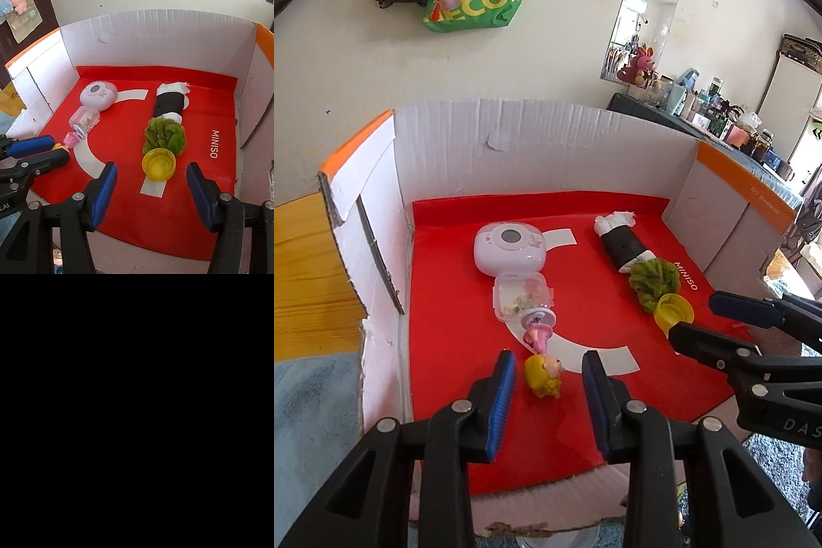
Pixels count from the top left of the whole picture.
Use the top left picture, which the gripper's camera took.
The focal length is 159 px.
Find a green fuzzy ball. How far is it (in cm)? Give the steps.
Position in the image: (165, 136)
Edges: (144, 136), (185, 136)
Span in the image = 185 - 144 = 41 px
Physical span ≈ 3.9 cm
Depth = focal length * physical span / span in the image = 159 * 3.9 / 41 = 15.1 cm
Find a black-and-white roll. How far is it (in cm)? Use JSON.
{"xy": [170, 101], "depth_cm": 17.6}
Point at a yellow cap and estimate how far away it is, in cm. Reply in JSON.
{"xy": [158, 164], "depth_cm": 14.3}
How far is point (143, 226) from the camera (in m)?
0.111
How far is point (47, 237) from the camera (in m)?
0.049
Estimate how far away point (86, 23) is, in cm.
17.8
